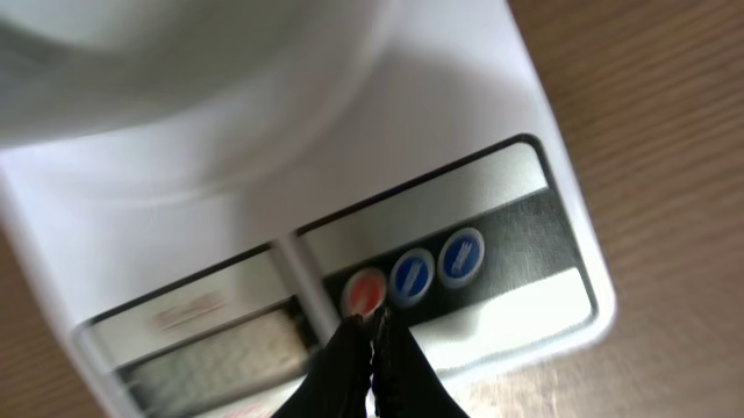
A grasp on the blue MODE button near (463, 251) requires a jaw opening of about 1.1 centimeters.
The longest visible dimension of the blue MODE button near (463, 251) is 1.8 centimeters.
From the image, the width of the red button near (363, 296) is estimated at 1.1 centimeters.
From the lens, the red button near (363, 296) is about 10.6 centimeters away.
